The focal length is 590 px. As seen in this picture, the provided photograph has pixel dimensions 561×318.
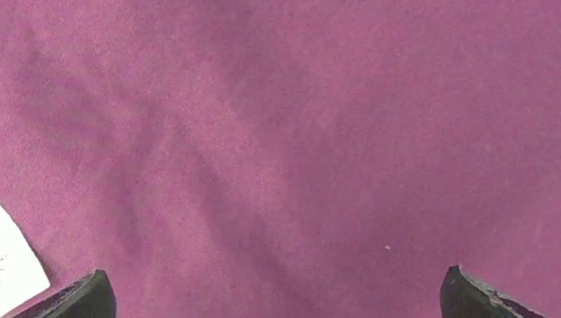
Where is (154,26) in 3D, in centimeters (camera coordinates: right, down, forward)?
(-4.4, -4.5, 20.9)

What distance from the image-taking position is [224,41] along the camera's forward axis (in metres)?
0.214

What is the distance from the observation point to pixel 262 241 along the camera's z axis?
8.59 inches

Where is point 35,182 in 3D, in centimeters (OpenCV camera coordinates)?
(-8.4, 0.8, 20.3)

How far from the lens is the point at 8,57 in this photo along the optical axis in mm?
200

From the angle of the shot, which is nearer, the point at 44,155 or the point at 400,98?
the point at 44,155

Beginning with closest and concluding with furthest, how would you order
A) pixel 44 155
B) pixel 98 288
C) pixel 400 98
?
1. pixel 98 288
2. pixel 44 155
3. pixel 400 98

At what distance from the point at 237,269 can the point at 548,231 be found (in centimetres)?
13.0

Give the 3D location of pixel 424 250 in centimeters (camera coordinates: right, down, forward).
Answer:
(5.7, 3.7, 23.1)

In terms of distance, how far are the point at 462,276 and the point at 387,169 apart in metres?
0.093

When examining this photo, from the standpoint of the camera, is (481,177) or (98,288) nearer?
(98,288)

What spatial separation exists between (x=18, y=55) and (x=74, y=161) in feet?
0.129

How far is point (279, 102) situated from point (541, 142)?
0.359 feet

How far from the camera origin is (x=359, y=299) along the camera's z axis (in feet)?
0.741

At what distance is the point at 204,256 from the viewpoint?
0.702 feet

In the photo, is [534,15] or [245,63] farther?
[534,15]

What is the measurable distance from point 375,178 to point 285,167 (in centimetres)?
3.5

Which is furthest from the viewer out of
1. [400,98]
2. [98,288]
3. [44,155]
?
[400,98]

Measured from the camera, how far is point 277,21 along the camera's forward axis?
218 millimetres

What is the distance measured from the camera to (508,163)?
237mm

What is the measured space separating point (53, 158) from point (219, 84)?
0.207ft

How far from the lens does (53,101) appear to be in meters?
0.203

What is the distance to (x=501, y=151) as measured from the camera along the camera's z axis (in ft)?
0.775
